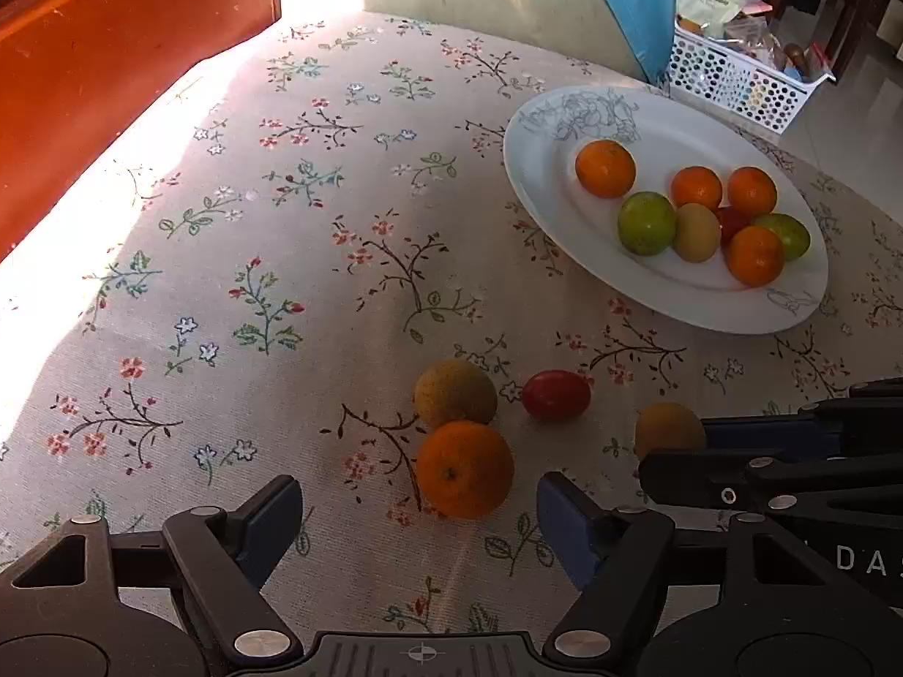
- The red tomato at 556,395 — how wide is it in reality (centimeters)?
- 2 cm
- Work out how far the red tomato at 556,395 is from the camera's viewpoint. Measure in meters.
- 0.20 m
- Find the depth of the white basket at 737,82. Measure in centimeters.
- 99 cm
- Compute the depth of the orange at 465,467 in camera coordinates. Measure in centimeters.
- 17 cm
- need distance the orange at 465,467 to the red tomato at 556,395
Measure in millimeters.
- 50 mm
